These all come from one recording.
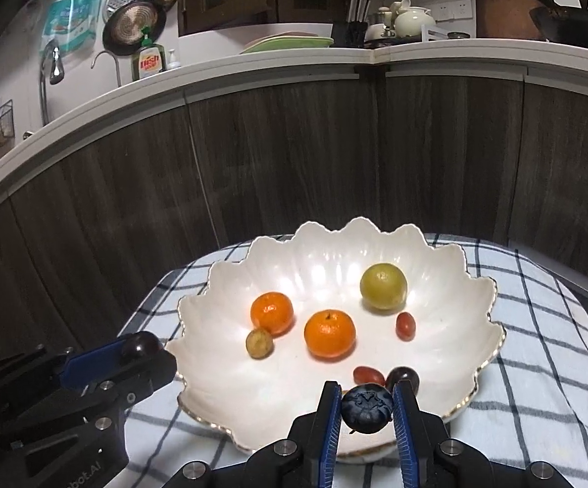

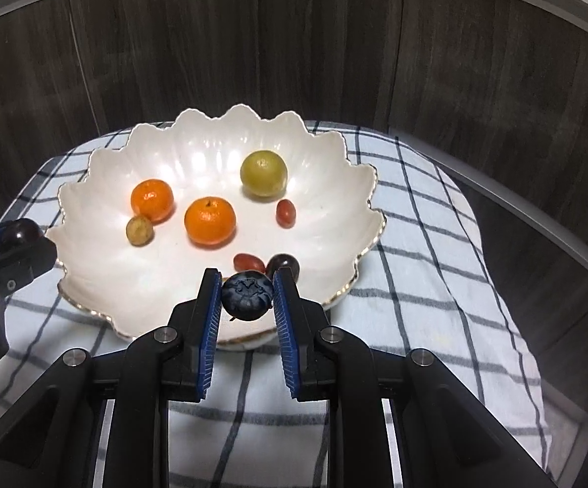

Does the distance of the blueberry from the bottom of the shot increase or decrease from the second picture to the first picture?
decrease

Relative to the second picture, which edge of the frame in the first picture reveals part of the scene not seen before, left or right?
left

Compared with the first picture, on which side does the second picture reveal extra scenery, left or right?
right

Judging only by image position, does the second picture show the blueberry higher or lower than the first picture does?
higher

